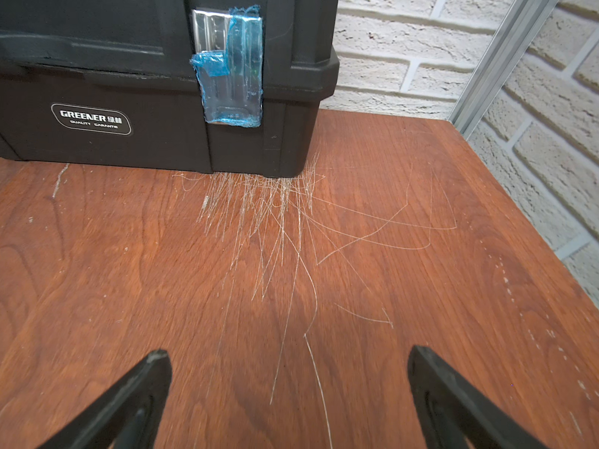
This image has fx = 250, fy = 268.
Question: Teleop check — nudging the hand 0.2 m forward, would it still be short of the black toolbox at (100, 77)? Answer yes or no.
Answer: No.

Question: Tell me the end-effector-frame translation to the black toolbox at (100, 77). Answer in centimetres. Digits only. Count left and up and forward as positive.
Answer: [14.0, 9.3, 14.0]

